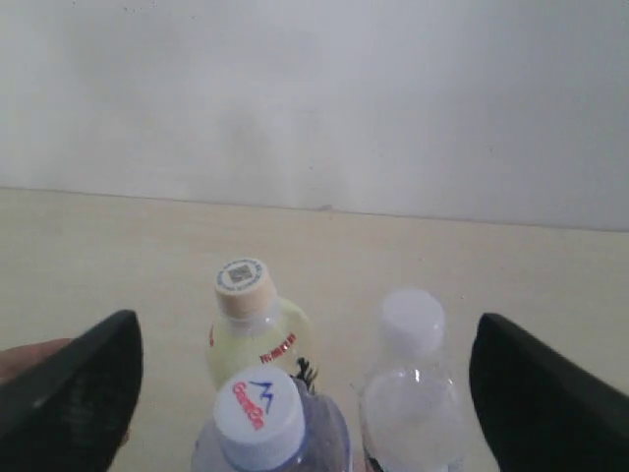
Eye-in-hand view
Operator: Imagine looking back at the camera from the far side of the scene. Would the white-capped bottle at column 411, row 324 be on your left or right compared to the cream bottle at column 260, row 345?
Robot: left
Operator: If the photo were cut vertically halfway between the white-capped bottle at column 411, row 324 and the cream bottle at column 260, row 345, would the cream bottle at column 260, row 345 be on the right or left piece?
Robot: left
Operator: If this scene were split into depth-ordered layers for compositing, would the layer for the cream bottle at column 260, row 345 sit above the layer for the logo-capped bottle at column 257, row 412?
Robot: no
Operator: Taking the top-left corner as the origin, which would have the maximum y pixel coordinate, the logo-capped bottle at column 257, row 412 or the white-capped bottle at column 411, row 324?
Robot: the logo-capped bottle
